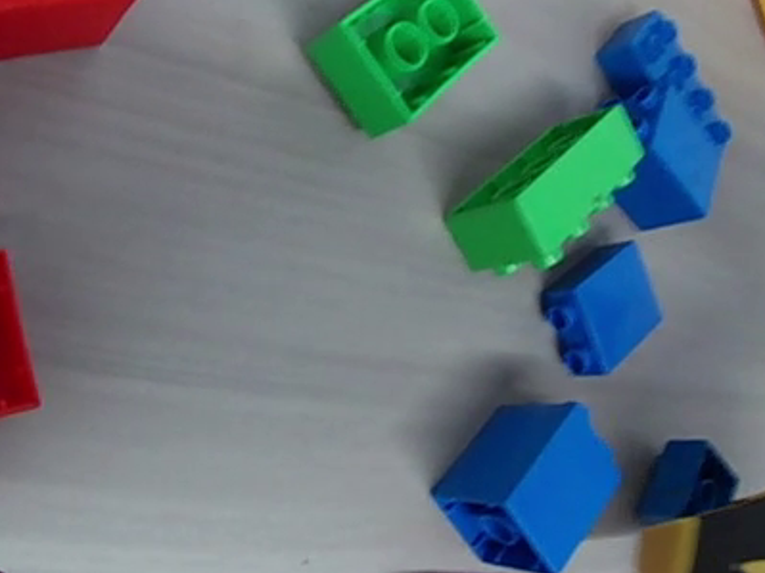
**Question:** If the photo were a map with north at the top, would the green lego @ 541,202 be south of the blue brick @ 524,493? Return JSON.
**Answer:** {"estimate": "no"}

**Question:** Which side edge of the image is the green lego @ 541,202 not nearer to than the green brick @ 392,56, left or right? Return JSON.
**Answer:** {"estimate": "left"}

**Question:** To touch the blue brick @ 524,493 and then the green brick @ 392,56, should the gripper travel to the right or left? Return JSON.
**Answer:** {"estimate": "left"}

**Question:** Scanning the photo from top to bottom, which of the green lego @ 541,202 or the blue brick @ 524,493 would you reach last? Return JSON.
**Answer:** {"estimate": "the blue brick"}

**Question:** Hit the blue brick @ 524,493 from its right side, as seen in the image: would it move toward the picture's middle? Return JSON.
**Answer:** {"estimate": "yes"}

